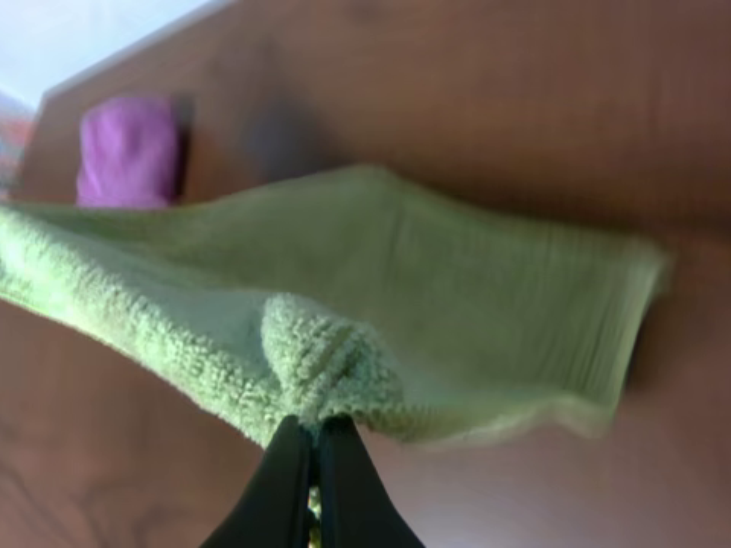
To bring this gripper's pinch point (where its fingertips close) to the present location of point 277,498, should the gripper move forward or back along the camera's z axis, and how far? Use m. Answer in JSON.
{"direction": "back", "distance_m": 0.033}

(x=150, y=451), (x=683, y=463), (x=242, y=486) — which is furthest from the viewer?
(x=150, y=451)

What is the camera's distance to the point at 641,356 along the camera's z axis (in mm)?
243

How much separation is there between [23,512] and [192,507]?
10.55 inches

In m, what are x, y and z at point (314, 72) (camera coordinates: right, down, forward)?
(-0.046, -0.179, 0.433)

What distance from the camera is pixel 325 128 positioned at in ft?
1.322

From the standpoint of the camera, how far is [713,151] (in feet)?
0.831

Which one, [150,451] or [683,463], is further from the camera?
[150,451]

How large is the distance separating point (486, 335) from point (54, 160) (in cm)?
73.7

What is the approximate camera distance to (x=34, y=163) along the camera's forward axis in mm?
767

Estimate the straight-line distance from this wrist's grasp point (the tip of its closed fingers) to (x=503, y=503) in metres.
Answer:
0.196

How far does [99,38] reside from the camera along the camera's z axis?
0.731 m

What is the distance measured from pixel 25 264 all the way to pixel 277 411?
178 mm

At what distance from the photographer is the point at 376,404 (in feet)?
0.296

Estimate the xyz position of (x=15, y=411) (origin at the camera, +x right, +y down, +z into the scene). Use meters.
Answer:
(-0.422, 0.167, 0.552)

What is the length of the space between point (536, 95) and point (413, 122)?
83mm

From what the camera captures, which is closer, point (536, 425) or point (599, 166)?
point (536, 425)

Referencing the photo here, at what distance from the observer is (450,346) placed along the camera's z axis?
0.912 ft

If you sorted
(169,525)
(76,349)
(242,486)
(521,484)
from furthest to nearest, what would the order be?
(76,349), (169,525), (242,486), (521,484)

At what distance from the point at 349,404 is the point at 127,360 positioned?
0.436m

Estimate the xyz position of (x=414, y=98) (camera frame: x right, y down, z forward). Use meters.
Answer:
(0.035, -0.127, 0.362)

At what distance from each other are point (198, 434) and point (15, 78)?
91.0 cm

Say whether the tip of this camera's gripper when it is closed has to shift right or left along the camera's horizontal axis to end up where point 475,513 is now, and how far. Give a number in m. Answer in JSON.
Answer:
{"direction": "right", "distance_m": 0.066}

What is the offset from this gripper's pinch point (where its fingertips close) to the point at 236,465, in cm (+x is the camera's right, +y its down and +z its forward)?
(-8.3, 10.4, 25.6)

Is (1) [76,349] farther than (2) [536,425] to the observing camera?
Yes

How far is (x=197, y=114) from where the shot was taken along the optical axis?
20.53 inches

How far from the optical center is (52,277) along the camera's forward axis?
0.198 m
